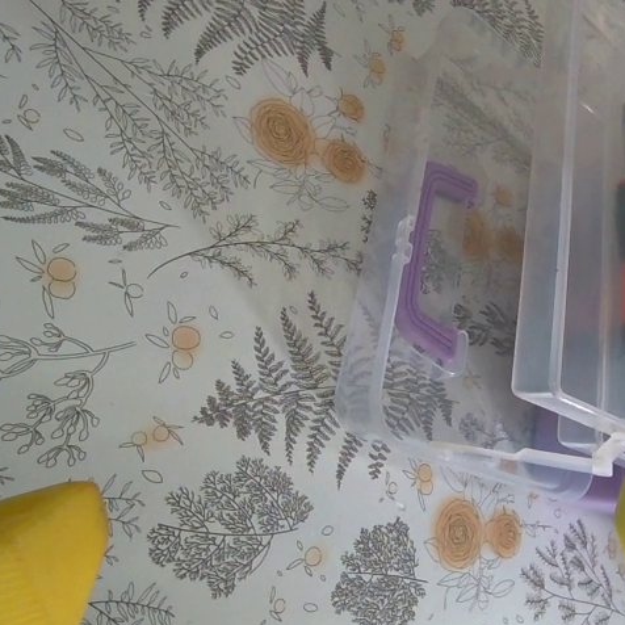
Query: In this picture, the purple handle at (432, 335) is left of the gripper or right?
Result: Right, no doubt.
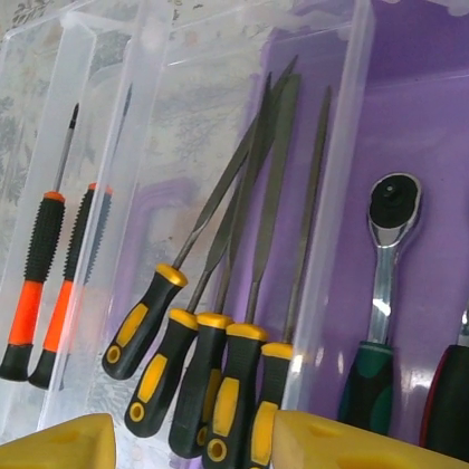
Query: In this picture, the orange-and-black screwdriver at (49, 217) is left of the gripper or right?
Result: Left, no doubt.
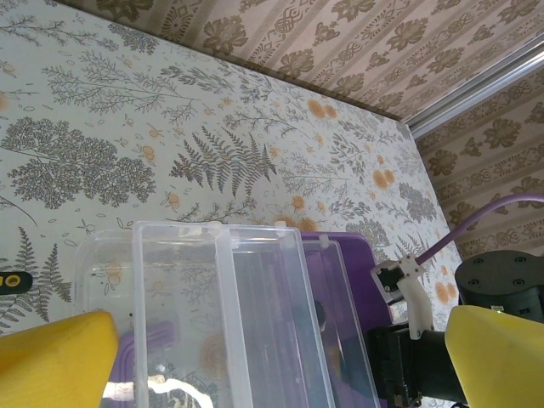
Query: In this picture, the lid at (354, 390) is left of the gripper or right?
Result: Right, no doubt.
